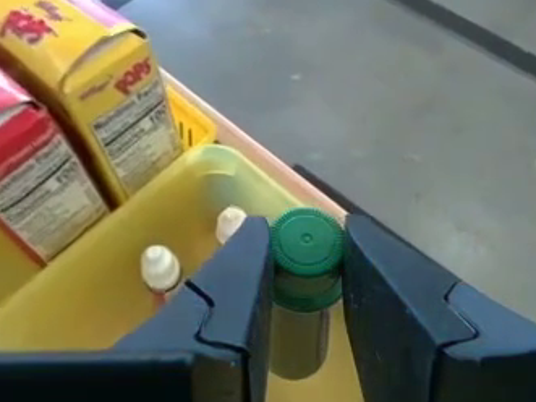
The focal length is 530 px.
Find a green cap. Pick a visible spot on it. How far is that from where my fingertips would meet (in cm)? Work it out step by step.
Where the fingertips would meet: at (315, 245), depth: about 10.9 cm
Green cap: at (306, 230), depth: about 10.2 cm
Ahead = object depth - fingertip depth = 10.2 - 10.9 = -0.7 cm
Right of the fingertips: about -0.2 cm
Down from the fingertips: about -0.4 cm
Straight-line distance = sqrt(ahead^2 + right^2 + down^2) = sqrt((-0.7)^2 + (-0.2)^2 + (-0.4)^2) = 0.8 cm
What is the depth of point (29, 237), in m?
0.214
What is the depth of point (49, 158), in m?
0.196
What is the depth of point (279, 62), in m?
1.508
